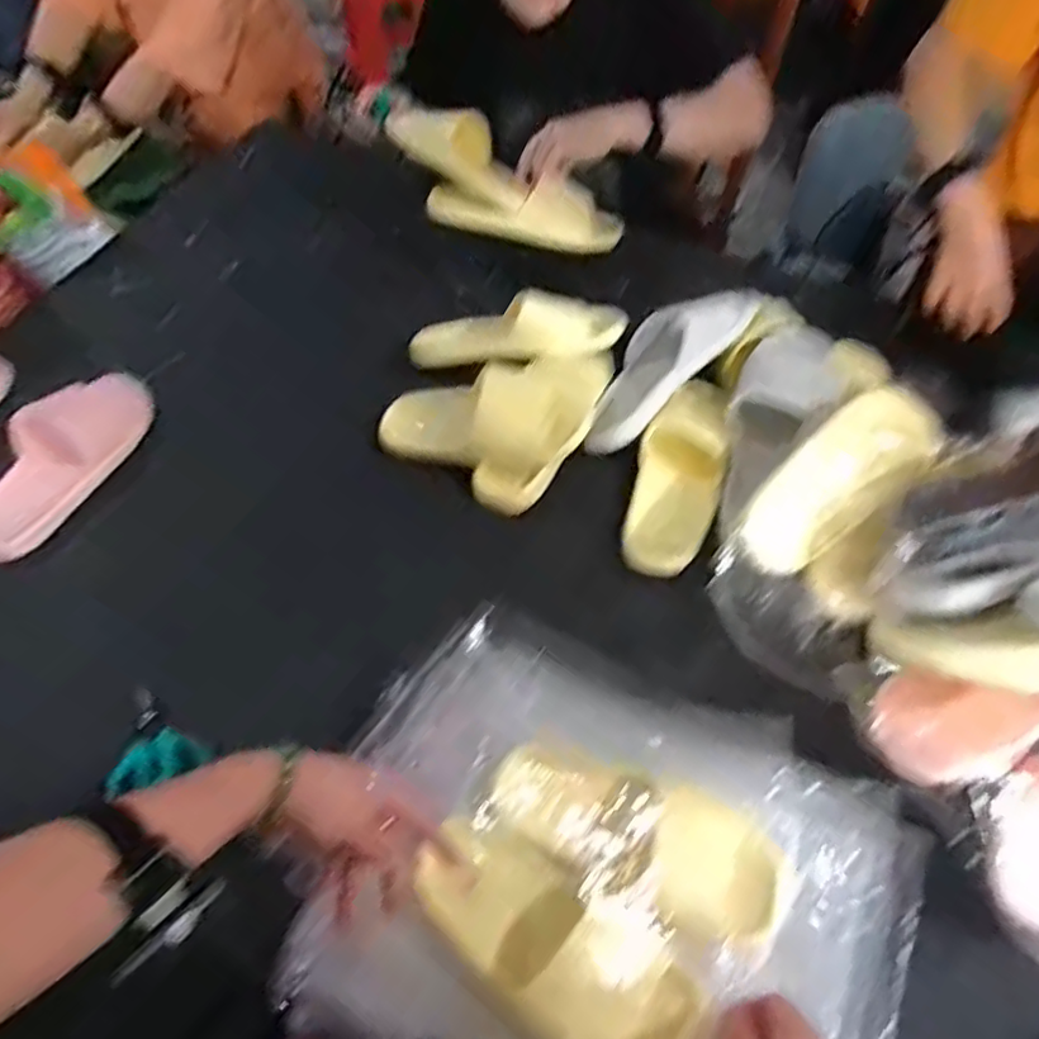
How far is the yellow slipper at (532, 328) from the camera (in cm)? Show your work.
Edge pixels: (409, 340), (629, 322)
Physical size parallel to the image plane: about 26.9 cm
Apparent size = sqrt((629 - 409)^2 + (340 - 322)^2) = 221 px
Focal length: about 710 px
Distance from the camera = focal length * physical size / apparent size = 710 * 26.9 / 221 = 86.4 cm
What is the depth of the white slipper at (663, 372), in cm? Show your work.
Edge pixels: (584, 450), (746, 289)
Physical size parallel to the image plane: about 27.3 cm
Apparent size = sqrt((746 - 584)^2 + (450 - 289)^2) = 228 px
Distance from the camera = focal length * physical size / apparent size = 710 * 27.3 / 228 = 85.0 cm
